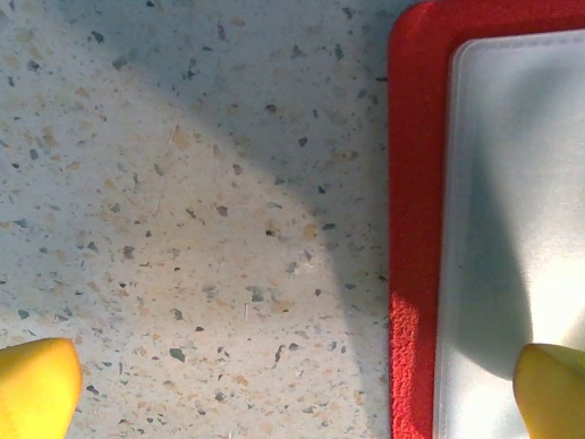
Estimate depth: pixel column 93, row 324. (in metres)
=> 0.107 metres.
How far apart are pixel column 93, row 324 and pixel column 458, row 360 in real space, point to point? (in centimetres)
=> 8.6 centimetres.
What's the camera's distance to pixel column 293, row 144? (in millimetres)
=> 84 millimetres.
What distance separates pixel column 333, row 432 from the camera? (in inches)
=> 4.5 inches.
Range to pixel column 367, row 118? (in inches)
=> 3.2 inches.
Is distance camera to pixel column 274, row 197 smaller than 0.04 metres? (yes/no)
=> No.
